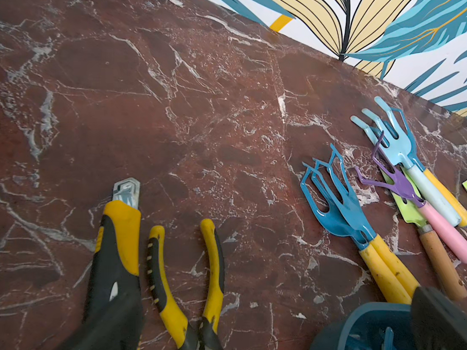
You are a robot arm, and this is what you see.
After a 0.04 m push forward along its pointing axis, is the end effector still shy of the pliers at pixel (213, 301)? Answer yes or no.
yes
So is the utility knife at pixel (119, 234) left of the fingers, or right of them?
left
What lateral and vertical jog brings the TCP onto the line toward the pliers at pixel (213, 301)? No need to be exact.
left 0.05 m, then down 0.12 m
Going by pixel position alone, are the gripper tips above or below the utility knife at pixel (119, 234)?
below
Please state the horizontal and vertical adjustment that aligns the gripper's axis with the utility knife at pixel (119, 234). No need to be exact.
left 0.12 m, then down 0.07 m
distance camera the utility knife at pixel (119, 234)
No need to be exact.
roughly 0.22 m
